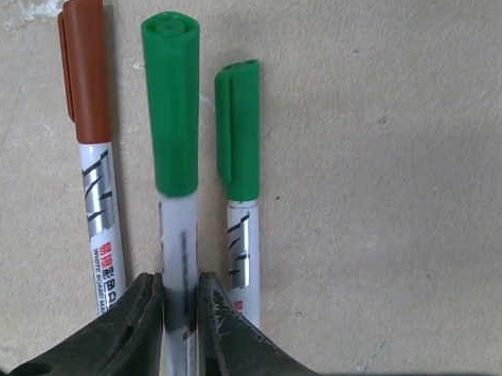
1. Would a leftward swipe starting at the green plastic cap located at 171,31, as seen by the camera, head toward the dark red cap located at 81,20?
yes
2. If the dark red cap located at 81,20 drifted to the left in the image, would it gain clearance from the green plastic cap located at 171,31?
yes
